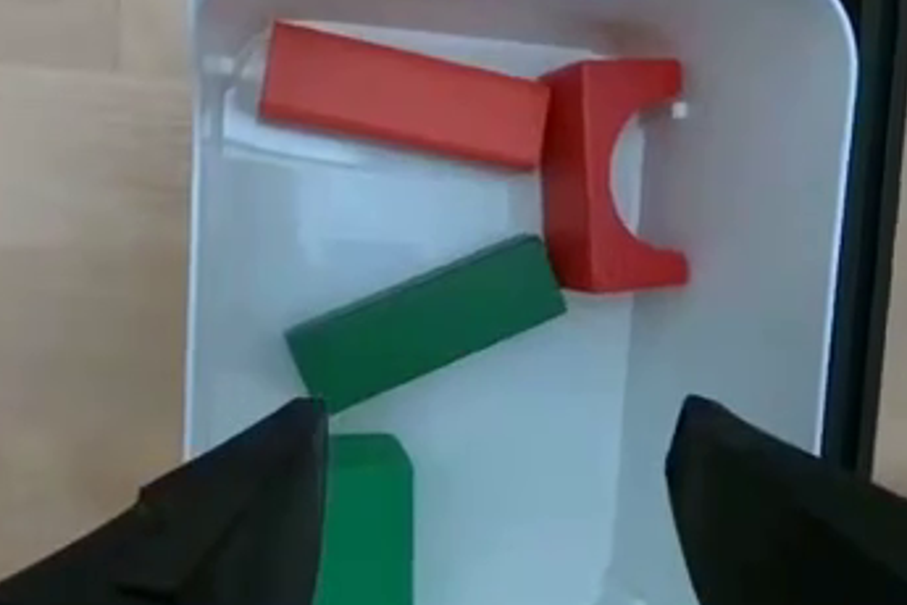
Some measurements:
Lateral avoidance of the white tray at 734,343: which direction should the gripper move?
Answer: Left.
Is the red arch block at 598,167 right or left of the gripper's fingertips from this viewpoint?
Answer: Right.
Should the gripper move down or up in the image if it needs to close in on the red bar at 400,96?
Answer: Up.
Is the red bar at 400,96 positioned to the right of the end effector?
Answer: No.
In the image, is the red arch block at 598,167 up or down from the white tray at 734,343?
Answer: Up.
